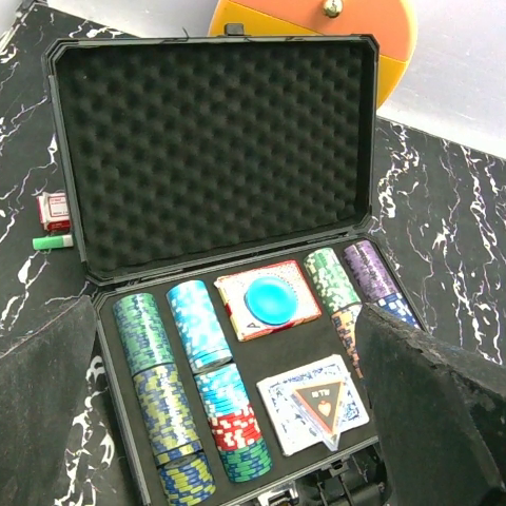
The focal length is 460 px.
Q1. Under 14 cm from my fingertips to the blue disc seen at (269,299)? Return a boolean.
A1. False

